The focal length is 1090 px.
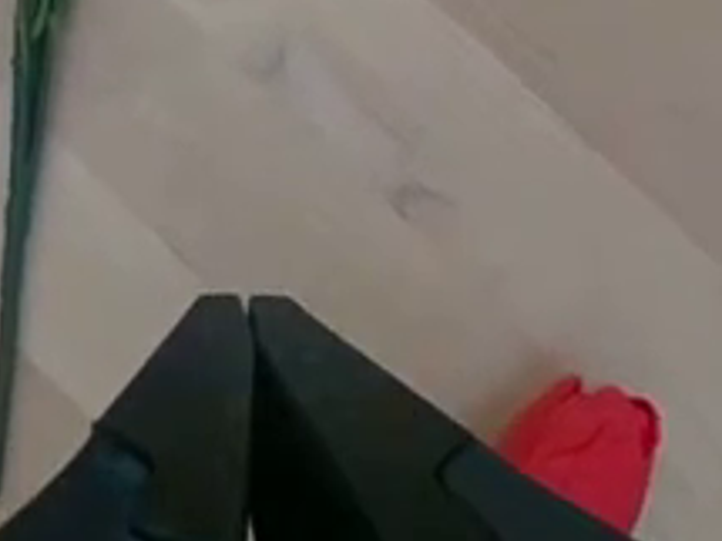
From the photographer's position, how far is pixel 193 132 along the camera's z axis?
0.279 m

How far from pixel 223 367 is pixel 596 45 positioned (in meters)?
0.224

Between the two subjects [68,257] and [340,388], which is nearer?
[340,388]

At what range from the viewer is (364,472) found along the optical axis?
0.235 feet

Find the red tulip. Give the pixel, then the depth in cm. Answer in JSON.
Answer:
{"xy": [579, 448], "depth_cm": 26.6}

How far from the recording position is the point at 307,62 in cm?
28.2

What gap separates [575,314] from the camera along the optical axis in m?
0.288

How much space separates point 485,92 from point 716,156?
0.059 m

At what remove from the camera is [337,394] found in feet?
0.273

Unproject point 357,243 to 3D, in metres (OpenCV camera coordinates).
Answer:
(-0.002, -0.007, 0.283)

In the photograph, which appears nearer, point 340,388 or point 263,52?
point 340,388

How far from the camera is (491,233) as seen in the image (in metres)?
0.286

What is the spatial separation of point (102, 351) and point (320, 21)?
0.337ft

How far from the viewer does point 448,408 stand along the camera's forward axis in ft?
0.938

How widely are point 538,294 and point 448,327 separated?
0.024 meters

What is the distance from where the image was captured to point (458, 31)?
285 millimetres

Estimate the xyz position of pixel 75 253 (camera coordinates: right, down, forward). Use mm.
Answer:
(-74, -4, 276)
